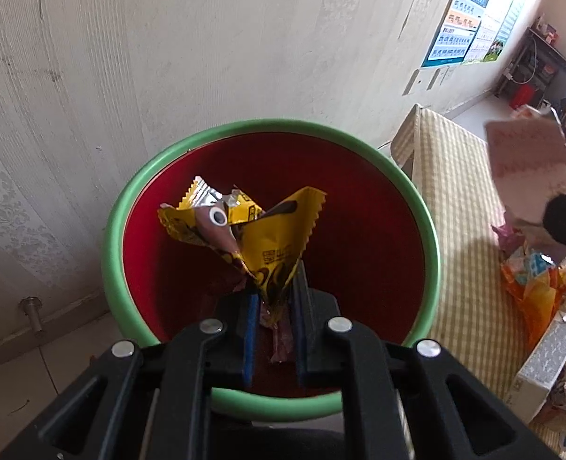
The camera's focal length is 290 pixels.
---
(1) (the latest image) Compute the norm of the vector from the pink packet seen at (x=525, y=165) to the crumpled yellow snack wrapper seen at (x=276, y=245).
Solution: ~12.1 centimeters.
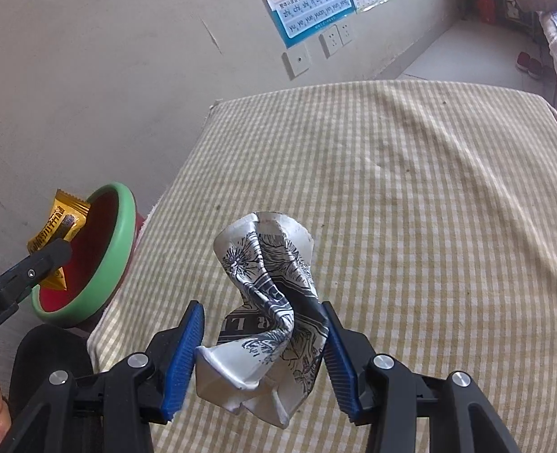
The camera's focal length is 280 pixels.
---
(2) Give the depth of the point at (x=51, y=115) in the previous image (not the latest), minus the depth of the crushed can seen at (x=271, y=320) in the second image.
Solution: 11.1 centimeters.
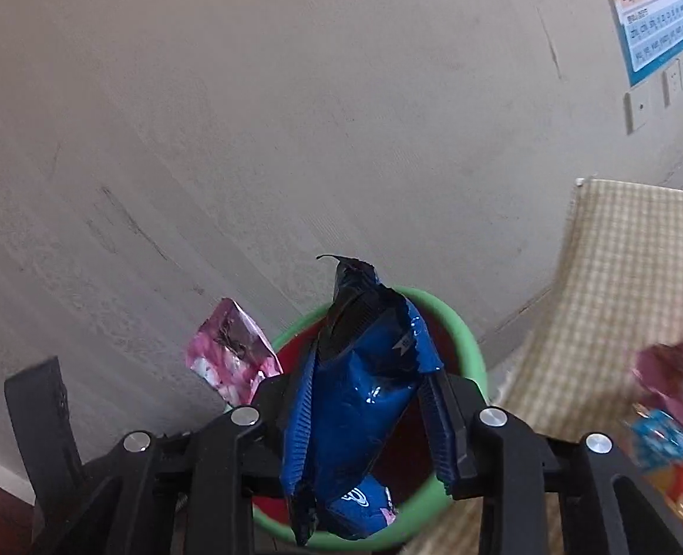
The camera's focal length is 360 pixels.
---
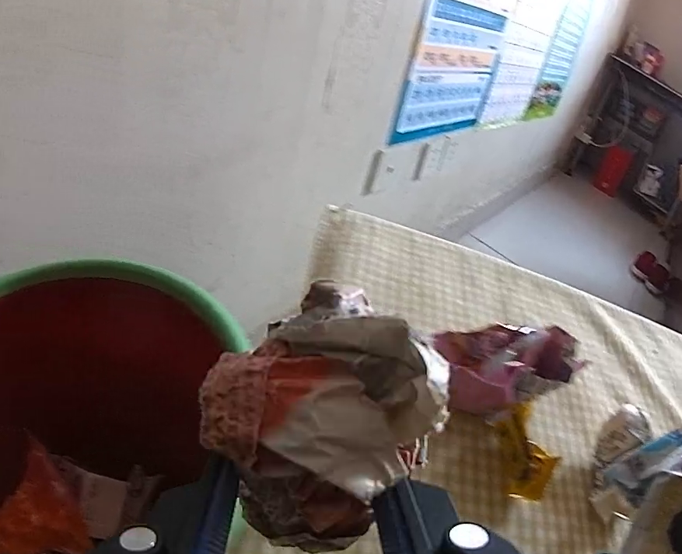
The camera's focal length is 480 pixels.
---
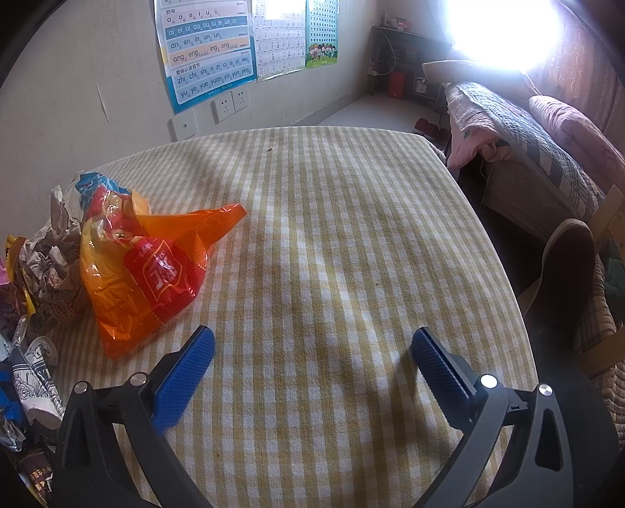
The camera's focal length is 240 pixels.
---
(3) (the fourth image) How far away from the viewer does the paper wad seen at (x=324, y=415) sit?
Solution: ~9.4 centimeters.
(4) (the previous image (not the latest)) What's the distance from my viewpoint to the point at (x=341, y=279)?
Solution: ~39.5 centimeters.
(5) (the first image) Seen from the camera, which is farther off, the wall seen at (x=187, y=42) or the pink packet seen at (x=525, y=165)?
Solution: The wall.
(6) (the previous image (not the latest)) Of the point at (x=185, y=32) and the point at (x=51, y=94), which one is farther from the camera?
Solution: The point at (x=185, y=32).
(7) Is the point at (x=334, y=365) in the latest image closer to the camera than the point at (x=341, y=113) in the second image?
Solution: Yes.
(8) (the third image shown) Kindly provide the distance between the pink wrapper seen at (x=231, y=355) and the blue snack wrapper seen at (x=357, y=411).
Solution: ~18.5 centimeters.
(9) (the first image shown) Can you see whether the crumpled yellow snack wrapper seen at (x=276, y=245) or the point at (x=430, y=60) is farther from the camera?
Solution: The point at (x=430, y=60).
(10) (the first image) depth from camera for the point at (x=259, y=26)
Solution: ~28.2 centimeters.
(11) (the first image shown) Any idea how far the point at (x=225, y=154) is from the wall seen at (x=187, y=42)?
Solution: ~13.6 centimeters.
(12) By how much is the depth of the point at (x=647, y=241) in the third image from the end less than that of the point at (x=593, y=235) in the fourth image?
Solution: 160.1 centimeters.
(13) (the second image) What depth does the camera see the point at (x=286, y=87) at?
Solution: ~74.8 centimeters.
